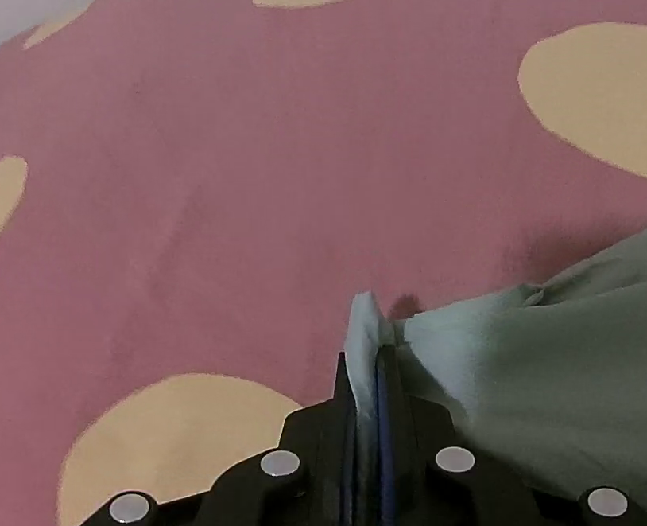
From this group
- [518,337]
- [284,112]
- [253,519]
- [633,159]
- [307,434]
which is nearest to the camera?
[253,519]

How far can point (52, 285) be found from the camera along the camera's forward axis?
0.194 metres

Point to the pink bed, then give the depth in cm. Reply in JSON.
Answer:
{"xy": [219, 190], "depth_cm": 19.1}

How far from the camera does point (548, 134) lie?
159mm

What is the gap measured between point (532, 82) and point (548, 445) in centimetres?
14.3

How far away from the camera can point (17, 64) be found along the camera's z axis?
0.432 meters

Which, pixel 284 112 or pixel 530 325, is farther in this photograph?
pixel 284 112

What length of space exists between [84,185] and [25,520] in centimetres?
16.2

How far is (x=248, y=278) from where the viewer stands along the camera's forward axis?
6.39 inches

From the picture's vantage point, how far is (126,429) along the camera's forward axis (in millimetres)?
143

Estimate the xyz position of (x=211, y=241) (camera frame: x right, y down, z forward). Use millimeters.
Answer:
(-41, -8, 177)

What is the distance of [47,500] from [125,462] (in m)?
0.039

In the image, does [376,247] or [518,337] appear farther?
[376,247]

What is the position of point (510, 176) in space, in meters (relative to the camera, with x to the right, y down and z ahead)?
(0.063, -0.029, 0.154)

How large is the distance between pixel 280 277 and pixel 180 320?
0.124 ft

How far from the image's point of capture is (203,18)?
305 mm

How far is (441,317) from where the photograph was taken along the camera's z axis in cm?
12.8

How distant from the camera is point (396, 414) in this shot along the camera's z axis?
0.292 feet
